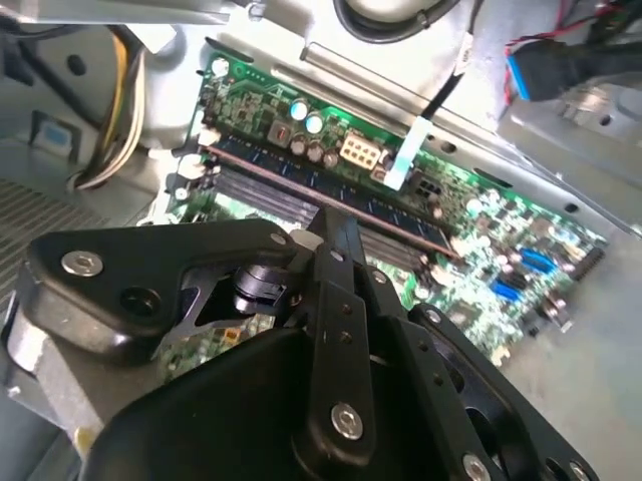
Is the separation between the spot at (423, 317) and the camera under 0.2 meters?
yep
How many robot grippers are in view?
There is one robot gripper in view.
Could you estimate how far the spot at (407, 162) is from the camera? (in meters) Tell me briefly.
Roughly 0.192 meters.
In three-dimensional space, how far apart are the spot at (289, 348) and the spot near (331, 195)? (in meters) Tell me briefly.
About 0.118 meters apart.
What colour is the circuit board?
The circuit board is green.
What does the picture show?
A black robot gripper is held over a green circuit board with memory slots inside a metal computer case, with some cables around it.
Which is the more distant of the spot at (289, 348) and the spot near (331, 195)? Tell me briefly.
Farther: the spot near (331, 195)
